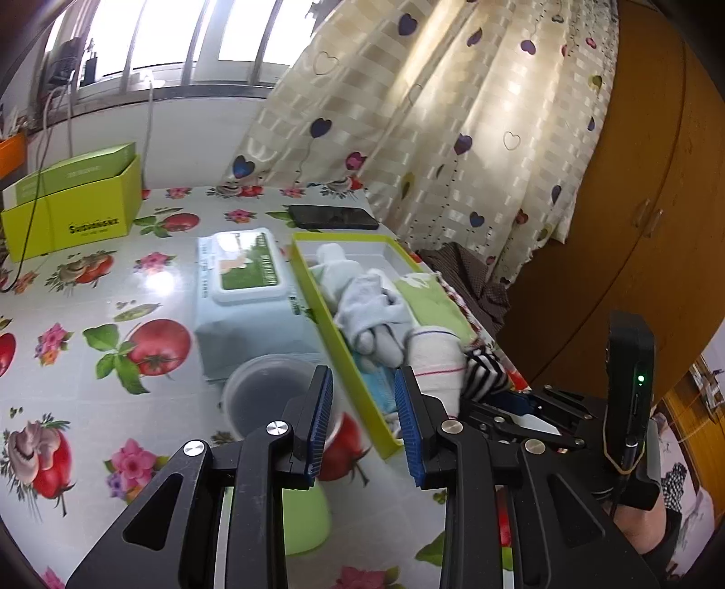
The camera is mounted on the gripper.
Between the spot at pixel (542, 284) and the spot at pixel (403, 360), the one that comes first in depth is the spot at pixel (403, 360).
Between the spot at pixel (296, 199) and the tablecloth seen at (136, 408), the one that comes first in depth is the tablecloth seen at (136, 408).
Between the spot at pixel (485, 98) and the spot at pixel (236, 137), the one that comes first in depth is the spot at pixel (236, 137).
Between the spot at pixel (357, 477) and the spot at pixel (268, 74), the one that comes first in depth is the spot at pixel (357, 477).
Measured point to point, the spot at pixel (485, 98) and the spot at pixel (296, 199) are 564 mm apart.
